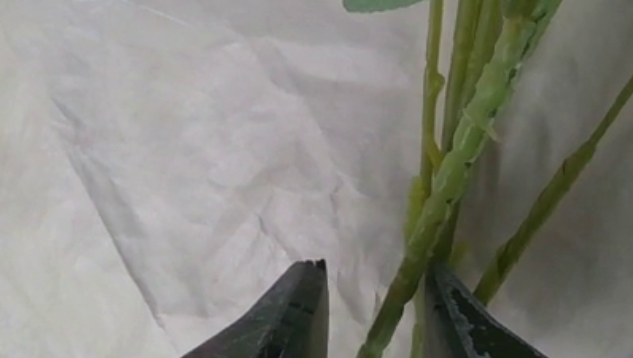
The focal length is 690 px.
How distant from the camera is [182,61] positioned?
17.9 centimetres

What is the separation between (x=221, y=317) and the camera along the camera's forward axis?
18.1 cm

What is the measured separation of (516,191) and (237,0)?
82 mm

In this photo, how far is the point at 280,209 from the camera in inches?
6.67

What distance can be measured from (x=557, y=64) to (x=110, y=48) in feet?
0.388

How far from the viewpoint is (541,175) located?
132 millimetres

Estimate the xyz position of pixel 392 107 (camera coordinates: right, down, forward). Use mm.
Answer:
(17, -16, 149)

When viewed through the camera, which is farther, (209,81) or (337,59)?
(209,81)

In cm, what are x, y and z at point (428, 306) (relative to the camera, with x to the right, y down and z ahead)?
(2.1, 2.4, 12.9)

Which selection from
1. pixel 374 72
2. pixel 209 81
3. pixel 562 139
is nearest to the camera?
pixel 562 139

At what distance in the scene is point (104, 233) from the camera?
0.635 feet

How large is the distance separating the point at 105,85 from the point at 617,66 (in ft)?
0.430

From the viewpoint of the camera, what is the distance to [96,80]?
0.627 feet

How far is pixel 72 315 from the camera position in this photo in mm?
206

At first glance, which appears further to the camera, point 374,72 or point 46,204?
point 46,204

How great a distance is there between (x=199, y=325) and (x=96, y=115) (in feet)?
0.206

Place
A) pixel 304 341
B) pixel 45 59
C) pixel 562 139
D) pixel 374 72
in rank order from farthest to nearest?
pixel 45 59 → pixel 374 72 → pixel 562 139 → pixel 304 341

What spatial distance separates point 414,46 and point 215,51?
0.178 ft

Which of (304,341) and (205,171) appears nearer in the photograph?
(304,341)

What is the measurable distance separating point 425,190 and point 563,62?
0.128 feet

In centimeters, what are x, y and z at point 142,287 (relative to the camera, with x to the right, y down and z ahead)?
(-4.6, 2.9, 19.0)

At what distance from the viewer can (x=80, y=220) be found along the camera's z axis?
197 millimetres

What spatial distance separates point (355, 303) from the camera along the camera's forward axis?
162mm
